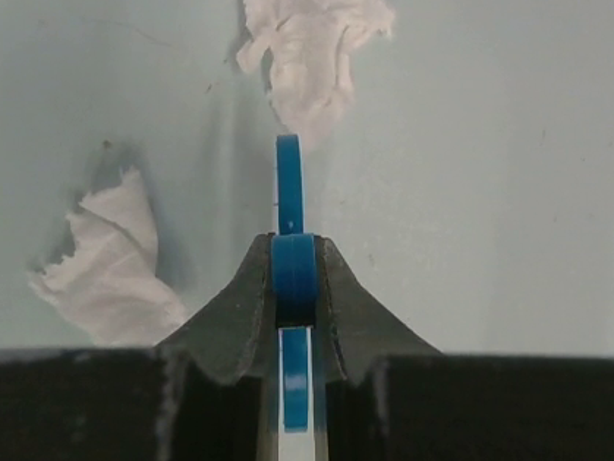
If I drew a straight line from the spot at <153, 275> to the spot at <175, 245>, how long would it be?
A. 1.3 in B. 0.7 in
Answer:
B
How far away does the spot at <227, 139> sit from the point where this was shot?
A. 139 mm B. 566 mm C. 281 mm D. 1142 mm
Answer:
C
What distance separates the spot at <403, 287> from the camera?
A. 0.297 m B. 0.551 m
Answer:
A
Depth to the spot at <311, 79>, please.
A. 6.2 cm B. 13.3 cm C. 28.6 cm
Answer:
C
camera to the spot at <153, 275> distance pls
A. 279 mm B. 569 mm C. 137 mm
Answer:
A
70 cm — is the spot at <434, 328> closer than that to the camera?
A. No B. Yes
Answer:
B
